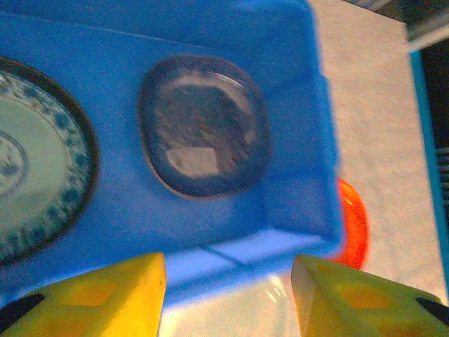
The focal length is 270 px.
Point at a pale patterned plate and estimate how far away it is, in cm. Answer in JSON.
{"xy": [35, 189], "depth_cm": 20.6}
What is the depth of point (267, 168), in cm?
31.0
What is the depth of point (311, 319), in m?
0.073
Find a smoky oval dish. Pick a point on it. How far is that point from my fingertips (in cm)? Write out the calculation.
Where the fingertips would meet: pixel (228, 268), depth ≈ 9.3 cm
Smoky oval dish: pixel (203, 126), depth ≈ 28.3 cm
Forward = object depth − fingertip depth = 28.3 − 9.3 = 19.0 cm
Right of the fingertips ≈ -2.3 cm
Down from the fingertips ≈ -7.7 cm
Total distance = √(forward² + right² + down²) = √(19.0² + (-2.3)² + (-7.7)²) = 20.6 cm
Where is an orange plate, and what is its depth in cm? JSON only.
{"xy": [351, 225], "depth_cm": 39.6}
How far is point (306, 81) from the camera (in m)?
0.260
